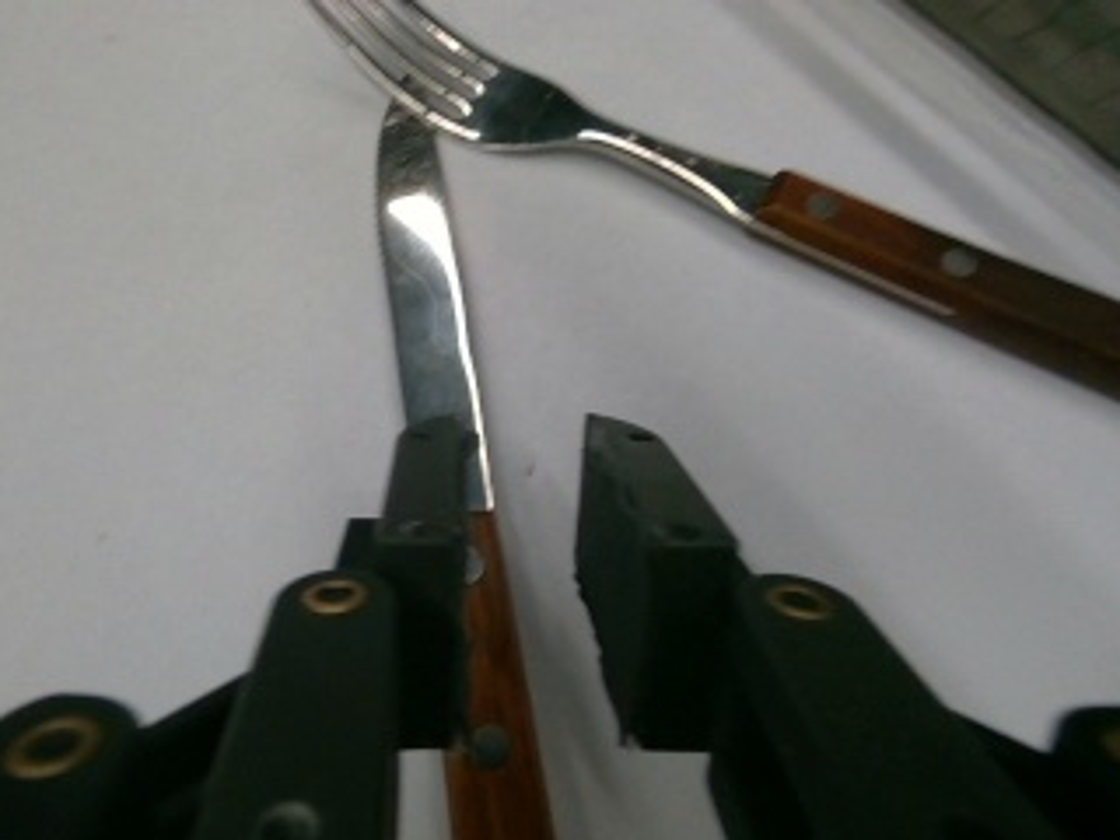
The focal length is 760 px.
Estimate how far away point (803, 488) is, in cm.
13.5
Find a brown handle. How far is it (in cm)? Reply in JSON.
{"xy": [1016, 306], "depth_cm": 13.9}
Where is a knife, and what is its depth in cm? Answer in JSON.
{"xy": [491, 771], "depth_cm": 9.4}
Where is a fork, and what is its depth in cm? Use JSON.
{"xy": [1093, 341], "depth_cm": 13.5}
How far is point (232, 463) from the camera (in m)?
0.141
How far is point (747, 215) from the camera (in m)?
0.153
